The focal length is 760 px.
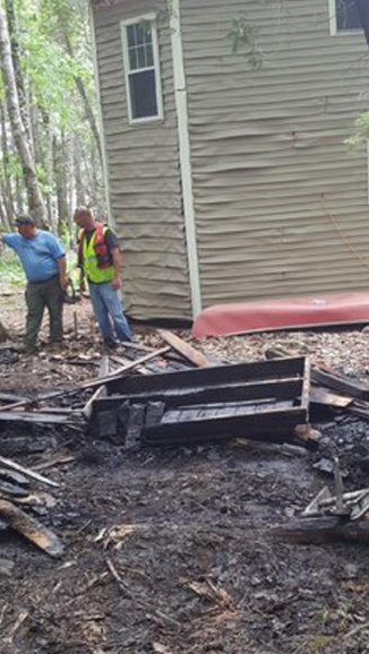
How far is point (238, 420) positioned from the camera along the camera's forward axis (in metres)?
7.44

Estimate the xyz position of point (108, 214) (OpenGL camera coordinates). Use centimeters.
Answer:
(-150, 219, -1536)

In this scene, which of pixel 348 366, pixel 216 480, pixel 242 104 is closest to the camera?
pixel 216 480

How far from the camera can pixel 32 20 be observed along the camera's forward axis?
27319mm

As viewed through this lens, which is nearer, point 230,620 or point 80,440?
point 230,620

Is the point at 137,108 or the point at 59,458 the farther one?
the point at 137,108

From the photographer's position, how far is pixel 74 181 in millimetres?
48066

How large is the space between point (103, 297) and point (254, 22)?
575cm

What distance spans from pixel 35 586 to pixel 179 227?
970 centimetres

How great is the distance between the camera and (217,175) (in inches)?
543

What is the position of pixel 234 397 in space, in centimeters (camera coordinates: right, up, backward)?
(54, -76, -813)

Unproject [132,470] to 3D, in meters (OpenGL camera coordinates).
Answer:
(-0.50, -1.38, -7.24)

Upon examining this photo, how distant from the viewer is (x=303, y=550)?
5.23 m

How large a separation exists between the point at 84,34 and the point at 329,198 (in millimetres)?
20625

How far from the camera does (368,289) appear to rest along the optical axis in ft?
45.6

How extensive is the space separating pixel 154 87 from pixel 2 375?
659 cm

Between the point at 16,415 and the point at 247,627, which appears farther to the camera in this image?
the point at 16,415

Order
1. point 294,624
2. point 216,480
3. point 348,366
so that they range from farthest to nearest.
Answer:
point 348,366 → point 216,480 → point 294,624

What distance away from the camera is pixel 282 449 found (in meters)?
7.18

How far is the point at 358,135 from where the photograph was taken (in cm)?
1105

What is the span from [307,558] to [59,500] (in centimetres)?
235

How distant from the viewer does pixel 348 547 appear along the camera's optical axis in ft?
17.0

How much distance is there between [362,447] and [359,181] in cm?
786
